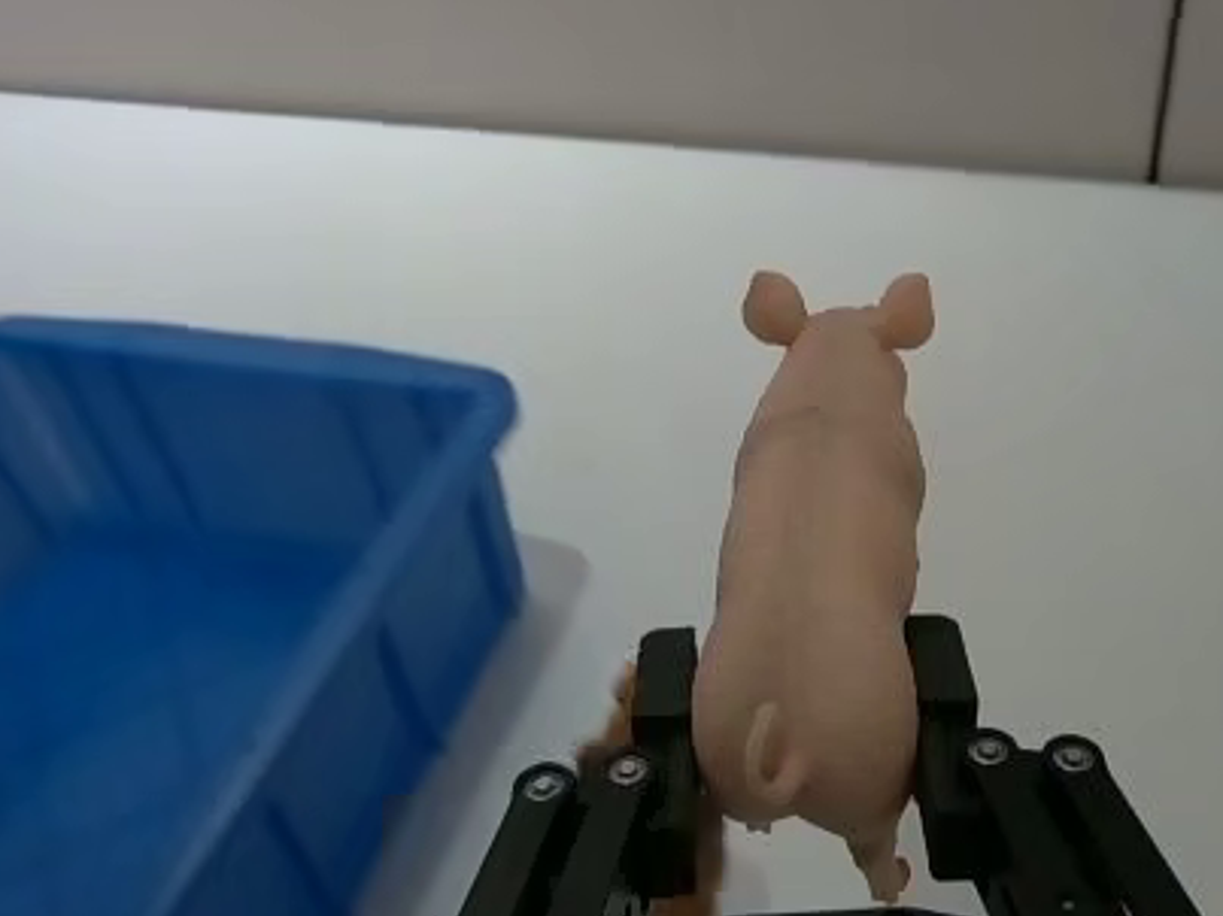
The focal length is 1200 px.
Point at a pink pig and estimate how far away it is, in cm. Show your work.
Pixel: (826, 492)
Edges: (716, 587), (913, 595)
Apparent size = √((913 - 716)² + (595 - 587)²) = 197 px
Physical size ≈ 2.7 cm
Depth = focal length × physical size / apparent size = 1200 × 2.7 / 197 = 16.4 cm
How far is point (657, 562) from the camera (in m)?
0.36
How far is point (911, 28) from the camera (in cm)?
50.9
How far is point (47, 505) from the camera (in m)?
0.37
